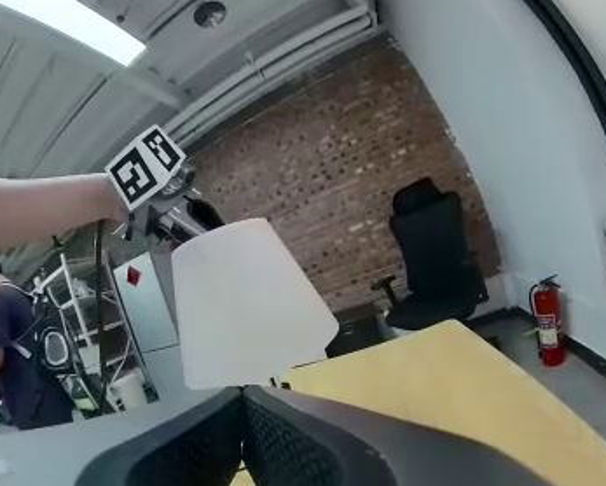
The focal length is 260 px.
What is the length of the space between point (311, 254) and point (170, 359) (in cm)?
154.1

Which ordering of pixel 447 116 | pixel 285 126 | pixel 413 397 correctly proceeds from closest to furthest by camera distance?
pixel 413 397, pixel 447 116, pixel 285 126

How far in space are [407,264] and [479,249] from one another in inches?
26.06

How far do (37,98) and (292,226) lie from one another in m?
2.37

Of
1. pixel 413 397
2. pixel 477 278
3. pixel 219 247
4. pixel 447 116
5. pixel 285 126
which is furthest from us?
pixel 285 126

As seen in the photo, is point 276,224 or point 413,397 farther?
point 276,224

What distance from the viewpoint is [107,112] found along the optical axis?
6.142 feet

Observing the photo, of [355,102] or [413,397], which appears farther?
[355,102]

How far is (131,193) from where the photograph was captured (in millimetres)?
274

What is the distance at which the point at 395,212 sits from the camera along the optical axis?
6.118ft

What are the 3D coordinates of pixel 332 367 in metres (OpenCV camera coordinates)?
(0.086, 0.323, 0.659)

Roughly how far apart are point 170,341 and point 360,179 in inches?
82.21

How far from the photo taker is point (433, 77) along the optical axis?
70.60 inches

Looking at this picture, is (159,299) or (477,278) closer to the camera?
(477,278)

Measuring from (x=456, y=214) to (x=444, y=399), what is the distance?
1447 millimetres

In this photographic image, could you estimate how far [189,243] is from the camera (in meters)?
0.28

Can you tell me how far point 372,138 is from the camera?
2108mm

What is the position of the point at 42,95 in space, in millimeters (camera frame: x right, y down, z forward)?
(-1903, -1199, 1267)

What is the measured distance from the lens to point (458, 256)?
62.69 inches

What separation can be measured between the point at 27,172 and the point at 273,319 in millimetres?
3310

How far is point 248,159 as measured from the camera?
2356 millimetres

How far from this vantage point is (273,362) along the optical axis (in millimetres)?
242

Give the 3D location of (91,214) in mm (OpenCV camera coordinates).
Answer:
(-287, -44, 289)
